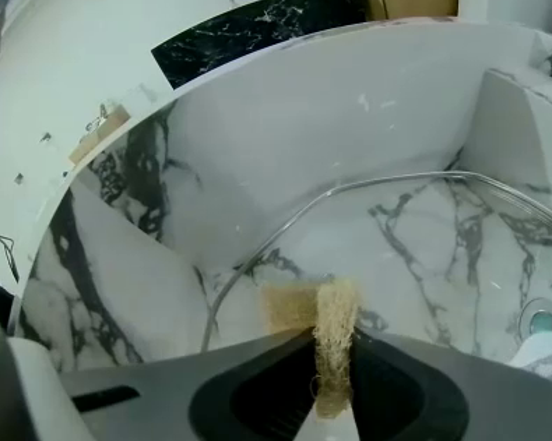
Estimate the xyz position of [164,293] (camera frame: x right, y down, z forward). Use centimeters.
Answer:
(-8.9, 5.6, 16.0)

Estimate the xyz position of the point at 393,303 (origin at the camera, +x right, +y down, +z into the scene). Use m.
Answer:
(0.095, 0.071, 0.151)

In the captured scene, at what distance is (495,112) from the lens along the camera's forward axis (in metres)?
0.109

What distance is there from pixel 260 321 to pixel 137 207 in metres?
0.137

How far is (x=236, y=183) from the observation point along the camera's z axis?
0.155 meters

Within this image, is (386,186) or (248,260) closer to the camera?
(386,186)

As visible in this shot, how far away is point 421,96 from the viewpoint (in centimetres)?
12.3

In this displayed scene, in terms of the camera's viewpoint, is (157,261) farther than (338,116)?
Yes

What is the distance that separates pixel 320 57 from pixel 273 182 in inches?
3.55

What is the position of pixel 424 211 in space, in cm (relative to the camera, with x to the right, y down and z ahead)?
(15.3, -1.0, 18.5)

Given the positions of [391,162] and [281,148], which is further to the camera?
[391,162]

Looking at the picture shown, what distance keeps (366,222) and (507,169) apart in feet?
0.500

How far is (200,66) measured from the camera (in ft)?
1.451

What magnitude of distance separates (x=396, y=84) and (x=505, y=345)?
0.224 metres

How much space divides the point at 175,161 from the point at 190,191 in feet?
0.085

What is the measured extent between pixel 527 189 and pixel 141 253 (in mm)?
326

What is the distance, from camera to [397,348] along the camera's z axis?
0.068m

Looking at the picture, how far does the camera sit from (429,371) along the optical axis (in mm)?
48

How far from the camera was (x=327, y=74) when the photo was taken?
0.355ft

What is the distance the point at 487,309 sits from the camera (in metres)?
0.112

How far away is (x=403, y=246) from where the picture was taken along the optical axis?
0.174 metres
